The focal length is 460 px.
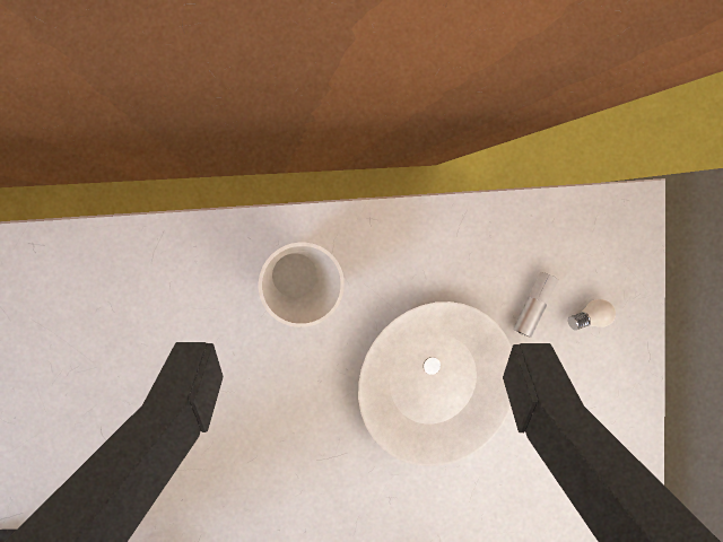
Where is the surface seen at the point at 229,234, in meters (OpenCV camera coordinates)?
(-0.124, -0.035, 0.434)

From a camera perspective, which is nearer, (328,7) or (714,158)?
(328,7)

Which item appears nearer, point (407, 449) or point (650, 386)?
point (407, 449)

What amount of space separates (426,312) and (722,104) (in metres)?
1.522

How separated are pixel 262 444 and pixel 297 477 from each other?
52mm

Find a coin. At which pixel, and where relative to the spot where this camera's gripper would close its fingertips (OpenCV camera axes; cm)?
(432, 365), offset (7.4, 7.2, 34.4)

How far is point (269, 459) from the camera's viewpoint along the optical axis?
18.26 inches

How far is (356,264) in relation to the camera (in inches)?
18.27

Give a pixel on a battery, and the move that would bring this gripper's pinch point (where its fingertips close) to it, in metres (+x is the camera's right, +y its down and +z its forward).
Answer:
(536, 304), offset (0.187, 0.008, 0.350)

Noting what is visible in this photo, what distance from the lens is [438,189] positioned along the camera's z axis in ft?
4.069

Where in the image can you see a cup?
(301,285)

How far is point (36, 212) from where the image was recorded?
40.69 inches

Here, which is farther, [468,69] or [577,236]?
[577,236]

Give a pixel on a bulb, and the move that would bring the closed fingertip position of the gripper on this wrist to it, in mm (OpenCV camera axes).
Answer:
(593,315), offset (254, 21, 361)

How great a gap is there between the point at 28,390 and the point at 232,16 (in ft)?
1.198

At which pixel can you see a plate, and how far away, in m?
(442, 399), 0.496 m

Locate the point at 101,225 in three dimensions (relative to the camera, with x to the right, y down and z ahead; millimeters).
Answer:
(-232, -41, 409)

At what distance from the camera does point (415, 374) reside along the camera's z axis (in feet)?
1.594

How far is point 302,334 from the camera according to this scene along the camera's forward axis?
0.459 m

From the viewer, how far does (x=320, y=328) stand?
1.516 feet

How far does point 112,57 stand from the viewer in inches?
12.41

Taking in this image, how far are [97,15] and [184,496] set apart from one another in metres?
0.412
